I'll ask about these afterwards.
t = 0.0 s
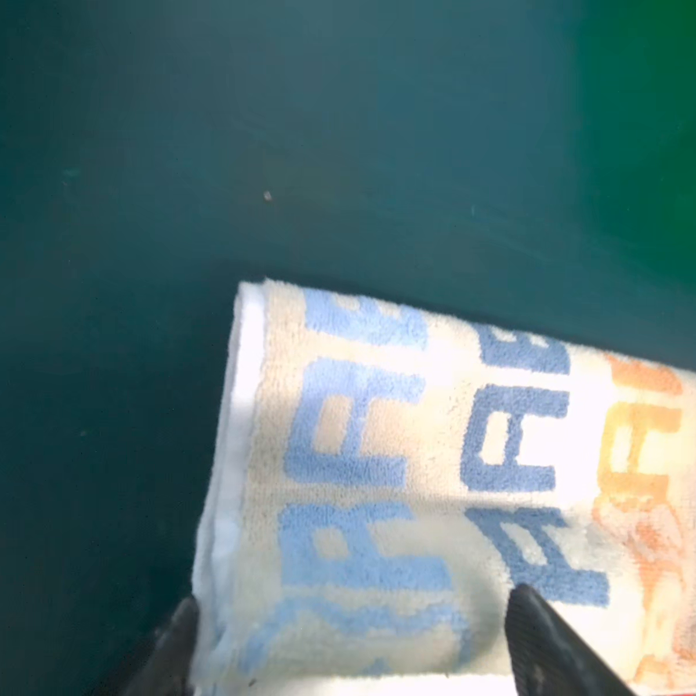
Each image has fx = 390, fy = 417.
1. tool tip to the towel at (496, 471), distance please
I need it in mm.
about 64mm
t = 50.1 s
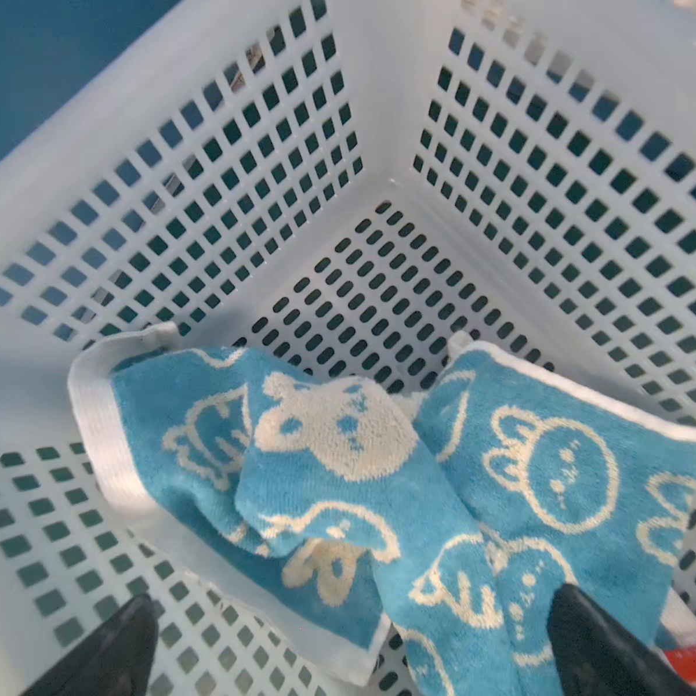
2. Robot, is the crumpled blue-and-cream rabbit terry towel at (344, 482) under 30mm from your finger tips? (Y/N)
N
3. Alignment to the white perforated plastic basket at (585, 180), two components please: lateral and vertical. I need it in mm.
99mm to the right and 83mm up
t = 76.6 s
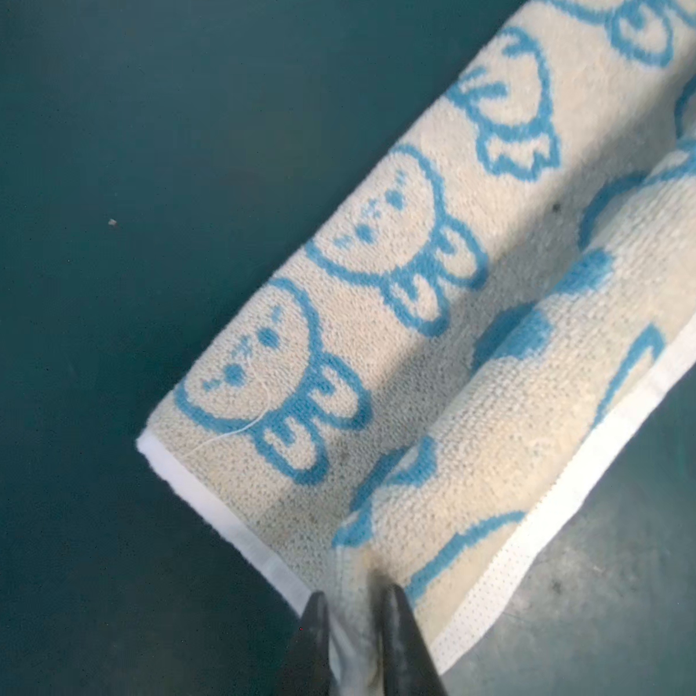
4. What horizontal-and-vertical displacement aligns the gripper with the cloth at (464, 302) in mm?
43mm to the right and 46mm up
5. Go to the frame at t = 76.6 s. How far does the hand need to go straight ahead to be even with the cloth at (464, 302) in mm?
about 77mm
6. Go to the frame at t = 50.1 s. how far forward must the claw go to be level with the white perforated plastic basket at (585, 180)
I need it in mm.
about 114mm
